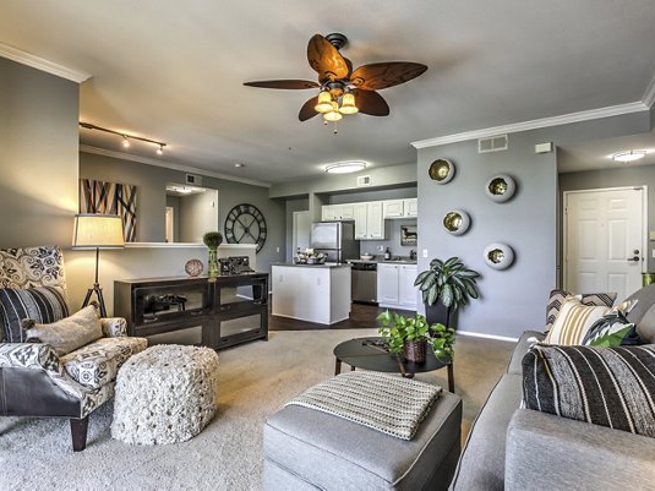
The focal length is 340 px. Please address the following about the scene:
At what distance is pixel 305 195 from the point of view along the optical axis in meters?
7.78

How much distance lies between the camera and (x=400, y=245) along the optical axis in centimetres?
716

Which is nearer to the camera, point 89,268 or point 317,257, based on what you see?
point 89,268

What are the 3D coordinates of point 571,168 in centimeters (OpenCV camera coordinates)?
(356, -113, 504)

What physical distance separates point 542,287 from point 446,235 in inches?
50.1

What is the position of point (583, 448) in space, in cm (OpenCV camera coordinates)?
(57, 45, 76)

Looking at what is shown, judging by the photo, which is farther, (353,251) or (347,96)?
(353,251)

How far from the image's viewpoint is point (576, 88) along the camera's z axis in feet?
10.5

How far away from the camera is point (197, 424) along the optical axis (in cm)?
202

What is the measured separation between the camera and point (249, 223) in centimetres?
766

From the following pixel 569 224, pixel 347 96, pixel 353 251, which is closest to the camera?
pixel 347 96

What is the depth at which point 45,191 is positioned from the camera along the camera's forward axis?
2.70m

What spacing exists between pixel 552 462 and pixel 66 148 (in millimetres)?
3624

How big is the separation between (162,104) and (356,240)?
4868 millimetres

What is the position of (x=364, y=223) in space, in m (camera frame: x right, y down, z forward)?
(0.78, -0.47, 7.25)

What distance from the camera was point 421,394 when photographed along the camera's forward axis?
1.47 metres

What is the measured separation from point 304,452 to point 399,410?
39 cm

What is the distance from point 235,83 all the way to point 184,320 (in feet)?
7.59

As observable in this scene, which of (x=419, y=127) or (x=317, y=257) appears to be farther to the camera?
(x=317, y=257)

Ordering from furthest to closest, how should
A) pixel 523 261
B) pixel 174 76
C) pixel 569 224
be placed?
pixel 569 224, pixel 523 261, pixel 174 76

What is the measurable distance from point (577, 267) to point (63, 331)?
20.6 feet

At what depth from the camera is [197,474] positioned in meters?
1.67

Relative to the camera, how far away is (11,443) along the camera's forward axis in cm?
190
